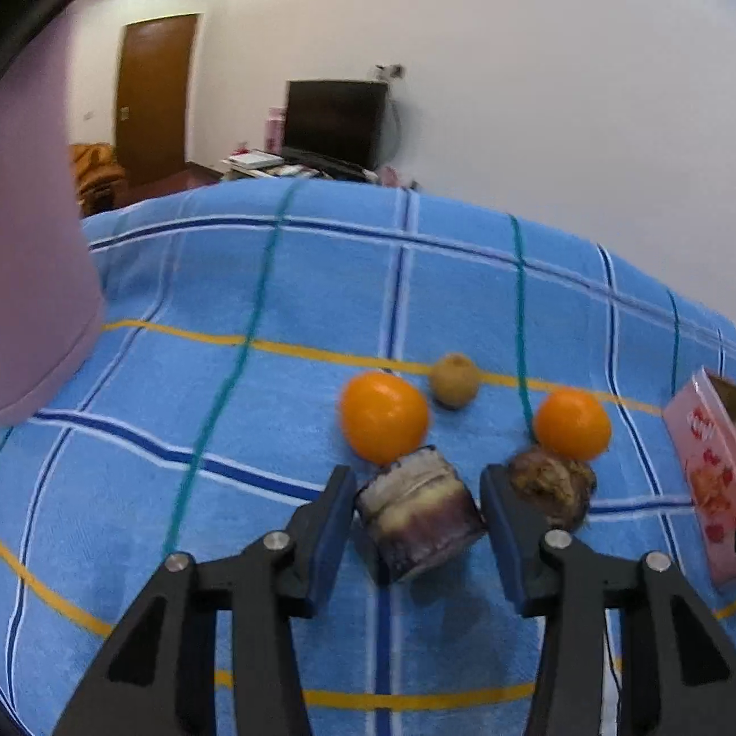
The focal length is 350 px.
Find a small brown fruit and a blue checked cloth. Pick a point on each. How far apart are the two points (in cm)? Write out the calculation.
Small brown fruit: pixel (454, 380), depth ≈ 16.8 cm
Blue checked cloth: pixel (257, 424), depth ≈ 14.2 cm
Difference in the image plane ≈ 9.1 cm
Depth difference = 16.8 − 14.2 = 2.6 cm
Distance = √(difference in the image plane² + depth difference²) = √(9.1² + 2.6²) = 9.5 cm
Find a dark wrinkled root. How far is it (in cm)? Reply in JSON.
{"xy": [552, 488], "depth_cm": 12.4}
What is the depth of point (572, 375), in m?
0.211
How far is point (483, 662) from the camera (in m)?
0.095
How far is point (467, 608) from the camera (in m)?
0.109
